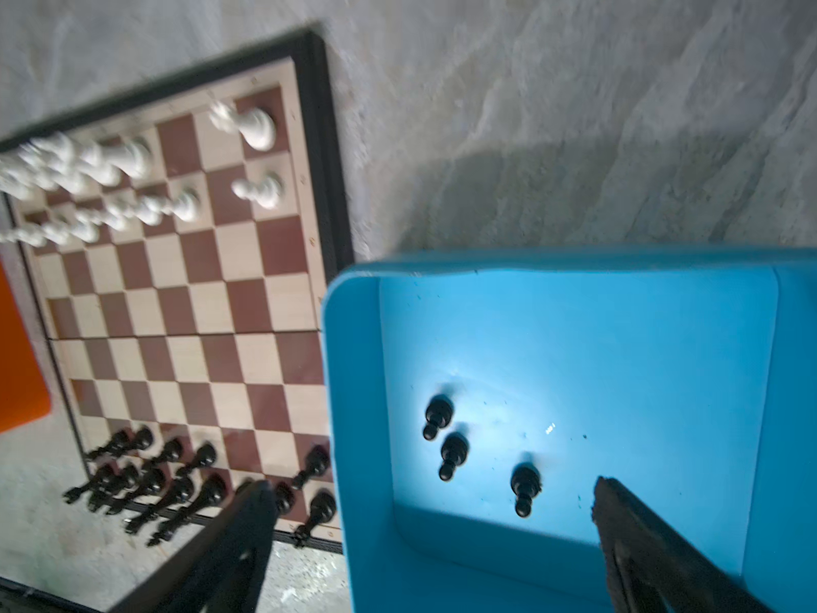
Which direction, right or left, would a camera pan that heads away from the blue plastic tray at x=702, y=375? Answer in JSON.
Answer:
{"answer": "left"}
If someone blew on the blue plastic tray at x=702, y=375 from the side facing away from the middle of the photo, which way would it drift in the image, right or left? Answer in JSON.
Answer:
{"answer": "left"}
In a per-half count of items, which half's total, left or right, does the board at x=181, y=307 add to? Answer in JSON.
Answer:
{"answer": "left"}
